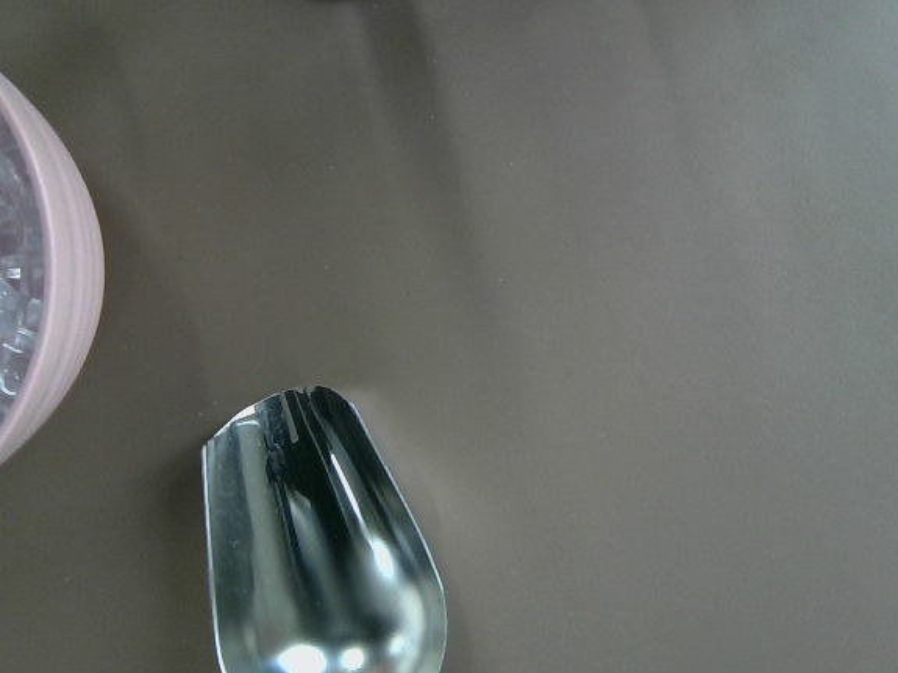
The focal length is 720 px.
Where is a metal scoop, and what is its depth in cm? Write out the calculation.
Position in the image: (328, 594)
Edge pixels: (207, 553), (422, 539)
Size in pixels = √((422 − 207)² + (553 − 539)²) = 215 px
Physical size ≈ 9.3 cm
Depth = focal length × physical size ÷ size in pixels = 720 × 9.3 ÷ 215 = 31.1 cm
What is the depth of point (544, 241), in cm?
33.2
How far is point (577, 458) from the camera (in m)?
0.34
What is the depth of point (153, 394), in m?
0.33
